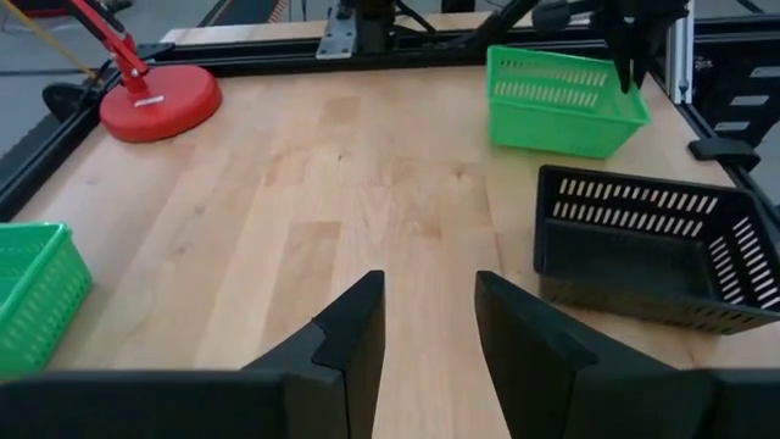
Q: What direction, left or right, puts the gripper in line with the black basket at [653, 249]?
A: right
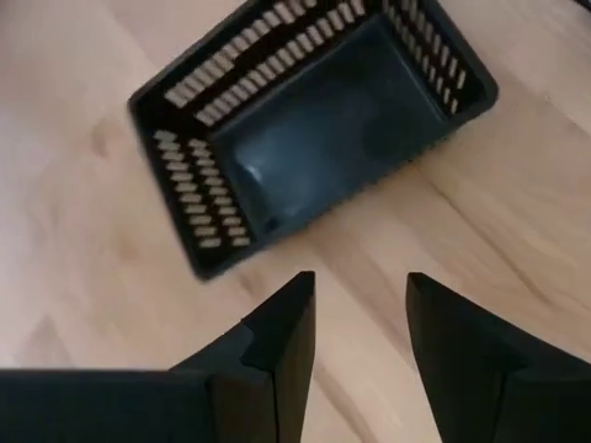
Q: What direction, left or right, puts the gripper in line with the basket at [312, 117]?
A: left
